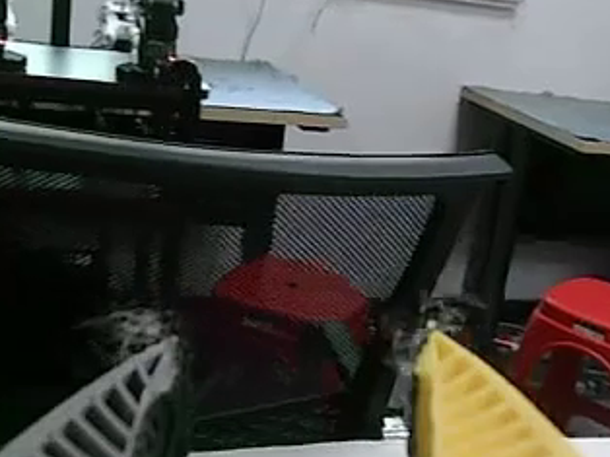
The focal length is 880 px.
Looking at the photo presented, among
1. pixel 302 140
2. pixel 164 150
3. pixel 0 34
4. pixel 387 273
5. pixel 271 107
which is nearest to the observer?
pixel 164 150

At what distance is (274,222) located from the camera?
661 millimetres

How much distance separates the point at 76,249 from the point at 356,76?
6.298ft

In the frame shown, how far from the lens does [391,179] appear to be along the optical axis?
0.636 m

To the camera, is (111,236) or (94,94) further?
(94,94)

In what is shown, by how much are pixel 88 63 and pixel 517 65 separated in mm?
1628

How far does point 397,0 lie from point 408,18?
0.208 ft

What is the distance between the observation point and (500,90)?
263.3 cm

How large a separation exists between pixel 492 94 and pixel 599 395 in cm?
91.8

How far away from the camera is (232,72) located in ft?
7.140

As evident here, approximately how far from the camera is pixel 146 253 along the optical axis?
654 mm

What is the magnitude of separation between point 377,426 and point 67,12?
1.109 metres

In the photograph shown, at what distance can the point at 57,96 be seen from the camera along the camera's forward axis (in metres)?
1.241

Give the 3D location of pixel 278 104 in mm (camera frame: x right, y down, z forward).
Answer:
(-56, -267, 1870)

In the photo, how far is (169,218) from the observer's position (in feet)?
2.082

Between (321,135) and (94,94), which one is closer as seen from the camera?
(94,94)

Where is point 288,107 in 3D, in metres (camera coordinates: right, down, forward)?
(-0.034, -0.253, 1.833)

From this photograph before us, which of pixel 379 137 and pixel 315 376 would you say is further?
pixel 379 137

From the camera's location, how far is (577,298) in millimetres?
2011

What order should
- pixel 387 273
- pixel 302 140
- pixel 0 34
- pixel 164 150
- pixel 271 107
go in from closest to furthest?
pixel 164 150, pixel 387 273, pixel 0 34, pixel 271 107, pixel 302 140

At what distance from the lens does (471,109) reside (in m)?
2.633

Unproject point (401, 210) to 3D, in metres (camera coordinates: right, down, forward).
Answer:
(0.075, -0.014, 0.691)

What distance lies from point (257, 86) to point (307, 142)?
1.621 feet
